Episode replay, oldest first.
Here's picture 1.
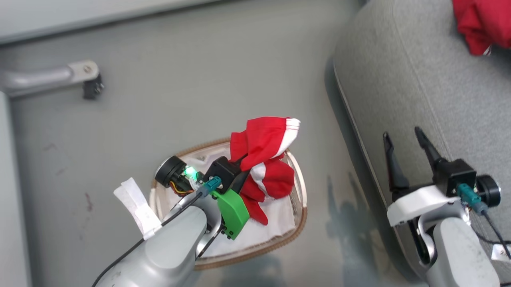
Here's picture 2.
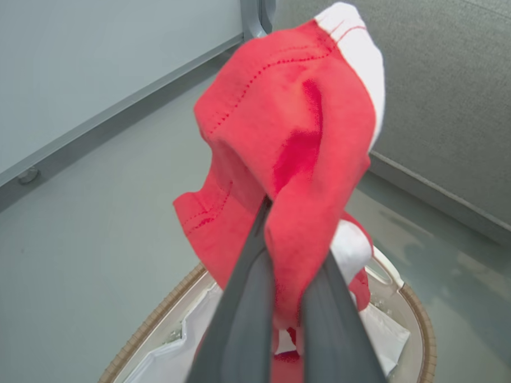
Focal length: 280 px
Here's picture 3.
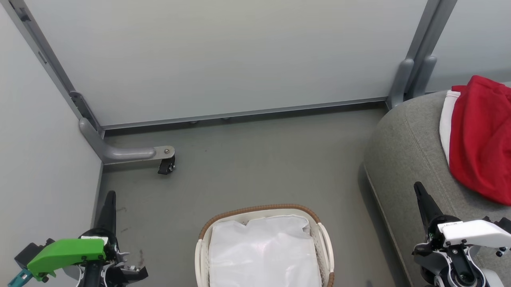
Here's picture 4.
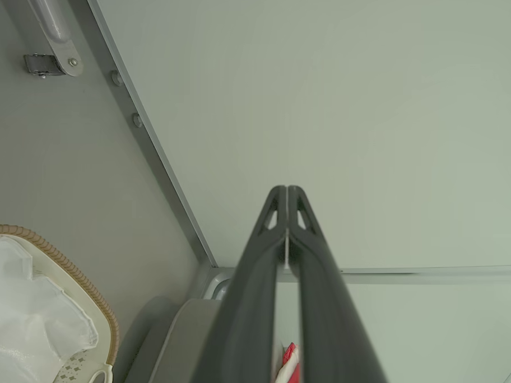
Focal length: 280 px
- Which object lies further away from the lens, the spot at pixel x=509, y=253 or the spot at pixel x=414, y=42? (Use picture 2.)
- The spot at pixel x=509, y=253 is further away.
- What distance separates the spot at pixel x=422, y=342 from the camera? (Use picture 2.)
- 253 mm.
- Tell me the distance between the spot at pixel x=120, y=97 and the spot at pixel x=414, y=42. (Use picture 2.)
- My estimate is 498 mm.
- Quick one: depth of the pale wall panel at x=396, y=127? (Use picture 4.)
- The depth is 539 mm.
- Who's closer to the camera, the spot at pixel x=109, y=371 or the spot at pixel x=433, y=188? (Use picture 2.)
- The spot at pixel x=109, y=371, by the look of it.
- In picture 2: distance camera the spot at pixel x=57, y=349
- It's 389 mm away.
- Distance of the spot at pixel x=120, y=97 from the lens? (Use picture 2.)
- Somewhere near 526 mm.
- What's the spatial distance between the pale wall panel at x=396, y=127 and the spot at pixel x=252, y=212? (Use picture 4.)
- Around 426 mm, point to point.
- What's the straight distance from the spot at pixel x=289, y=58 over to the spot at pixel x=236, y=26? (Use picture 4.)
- Somewhere around 117 mm.
